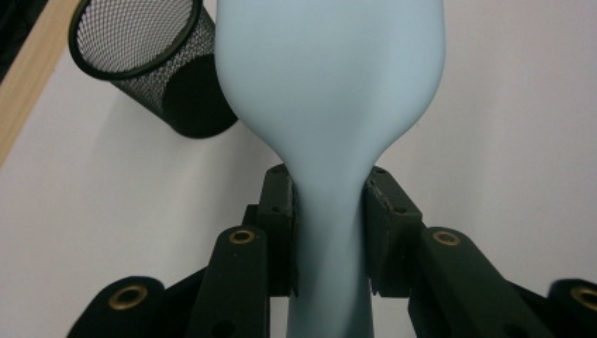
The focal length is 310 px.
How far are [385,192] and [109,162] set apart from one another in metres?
0.274

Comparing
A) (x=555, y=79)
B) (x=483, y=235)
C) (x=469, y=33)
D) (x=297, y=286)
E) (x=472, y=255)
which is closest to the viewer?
(x=472, y=255)

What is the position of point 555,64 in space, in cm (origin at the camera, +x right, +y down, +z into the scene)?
(19.3, -7.8, 22.6)

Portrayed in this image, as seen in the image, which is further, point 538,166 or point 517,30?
point 517,30

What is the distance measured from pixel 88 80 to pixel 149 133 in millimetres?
105

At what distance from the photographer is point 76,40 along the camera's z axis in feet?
0.619

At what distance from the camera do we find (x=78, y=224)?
26.4 cm

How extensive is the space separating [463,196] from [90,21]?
0.278m

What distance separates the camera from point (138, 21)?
221 millimetres

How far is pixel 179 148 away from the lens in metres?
0.266

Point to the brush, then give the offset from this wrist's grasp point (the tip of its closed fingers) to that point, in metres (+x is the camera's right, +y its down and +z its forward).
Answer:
[328, 106], offset (-0.002, -0.023, -0.032)

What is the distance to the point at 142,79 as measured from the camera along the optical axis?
0.177 metres

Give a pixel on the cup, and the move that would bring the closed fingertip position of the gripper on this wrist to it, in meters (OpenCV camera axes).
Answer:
(151, 64), offset (-0.092, -0.065, 0.056)

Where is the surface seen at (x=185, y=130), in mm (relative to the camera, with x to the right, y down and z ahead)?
(-94, -32, 256)

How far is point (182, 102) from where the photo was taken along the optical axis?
0.216 meters

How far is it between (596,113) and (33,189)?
467 millimetres

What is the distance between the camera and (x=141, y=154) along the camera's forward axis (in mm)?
272

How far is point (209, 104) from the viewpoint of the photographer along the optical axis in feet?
0.755

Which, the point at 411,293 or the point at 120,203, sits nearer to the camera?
the point at 411,293
